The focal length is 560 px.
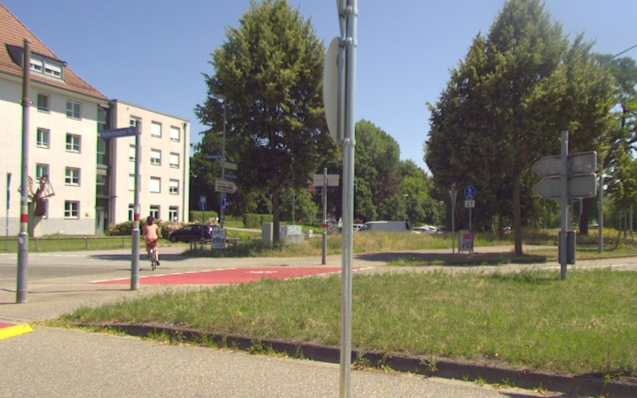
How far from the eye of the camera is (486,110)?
23.7 m

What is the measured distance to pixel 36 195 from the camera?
1615 inches

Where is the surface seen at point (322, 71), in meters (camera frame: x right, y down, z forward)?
(0.03, -0.61, 2.74)

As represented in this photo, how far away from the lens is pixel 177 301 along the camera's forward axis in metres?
9.79

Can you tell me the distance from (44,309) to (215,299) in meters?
2.80

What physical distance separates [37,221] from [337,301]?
37.8m

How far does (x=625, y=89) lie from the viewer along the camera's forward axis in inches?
1484

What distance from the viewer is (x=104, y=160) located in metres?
52.2

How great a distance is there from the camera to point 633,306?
8.56 m

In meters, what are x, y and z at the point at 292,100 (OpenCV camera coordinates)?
(-1.16, -4.42, 26.05)

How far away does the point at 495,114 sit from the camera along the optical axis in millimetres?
25616

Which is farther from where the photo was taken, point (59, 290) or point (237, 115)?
point (237, 115)

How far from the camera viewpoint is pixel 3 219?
42.2 meters

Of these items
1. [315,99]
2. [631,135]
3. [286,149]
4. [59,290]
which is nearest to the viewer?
[59,290]

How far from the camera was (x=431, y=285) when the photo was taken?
11911mm

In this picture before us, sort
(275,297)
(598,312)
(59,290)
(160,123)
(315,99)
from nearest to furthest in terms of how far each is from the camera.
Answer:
1. (598,312)
2. (275,297)
3. (59,290)
4. (315,99)
5. (160,123)

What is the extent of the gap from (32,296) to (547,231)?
4041cm

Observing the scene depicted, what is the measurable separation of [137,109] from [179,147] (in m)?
7.10

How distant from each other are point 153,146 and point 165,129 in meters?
2.59

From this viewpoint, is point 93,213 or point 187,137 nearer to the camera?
point 93,213

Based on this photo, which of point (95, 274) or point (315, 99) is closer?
point (95, 274)

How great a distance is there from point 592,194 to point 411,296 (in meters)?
5.14

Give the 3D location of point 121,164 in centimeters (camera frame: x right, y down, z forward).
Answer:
(-1798, -306, 5284)
